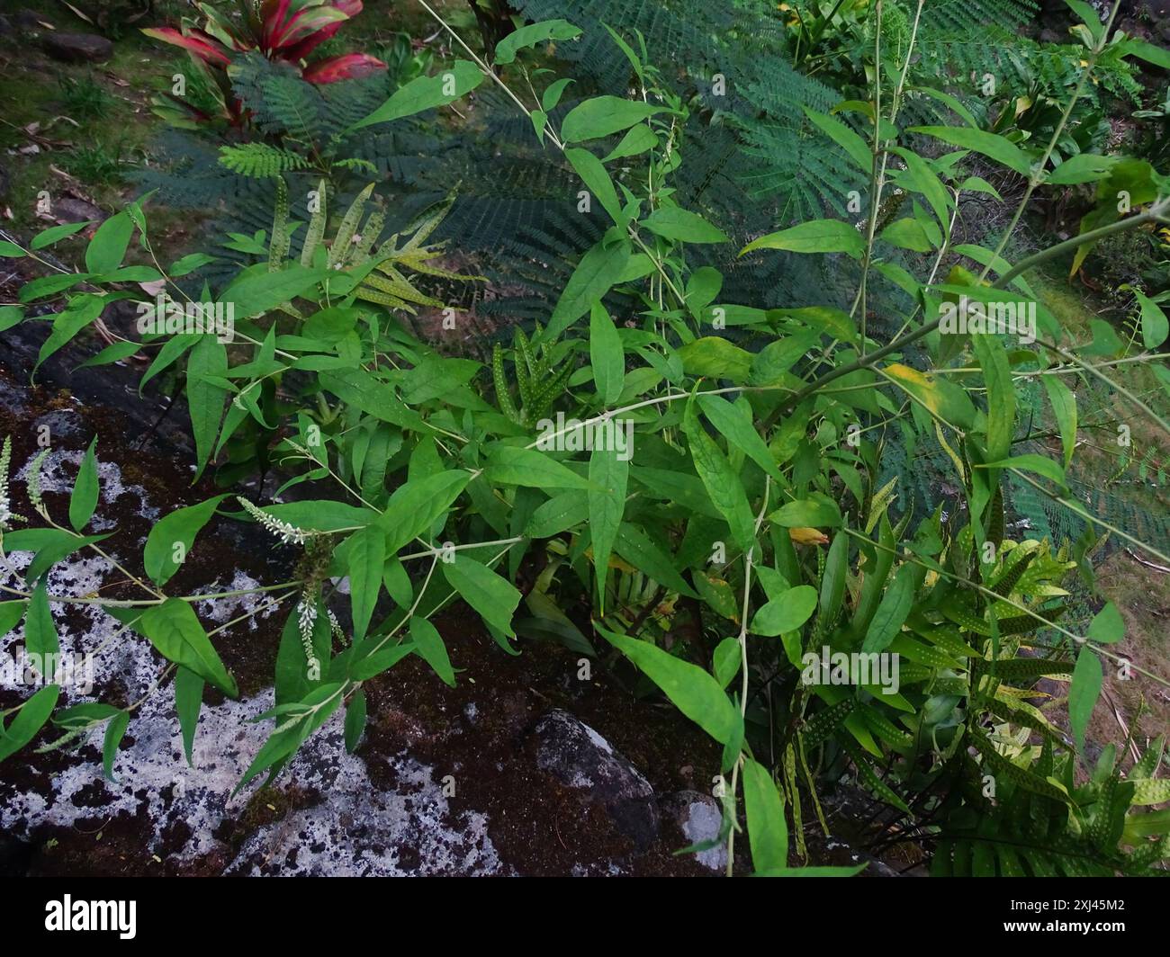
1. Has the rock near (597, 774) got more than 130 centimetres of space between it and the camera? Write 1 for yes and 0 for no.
0
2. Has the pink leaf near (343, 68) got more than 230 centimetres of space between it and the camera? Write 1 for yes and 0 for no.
0
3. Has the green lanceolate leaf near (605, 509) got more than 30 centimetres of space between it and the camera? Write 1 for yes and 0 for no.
1
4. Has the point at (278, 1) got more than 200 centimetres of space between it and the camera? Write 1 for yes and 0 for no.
0
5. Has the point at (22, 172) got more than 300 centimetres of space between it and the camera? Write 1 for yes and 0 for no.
0
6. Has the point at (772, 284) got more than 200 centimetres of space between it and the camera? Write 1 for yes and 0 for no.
0
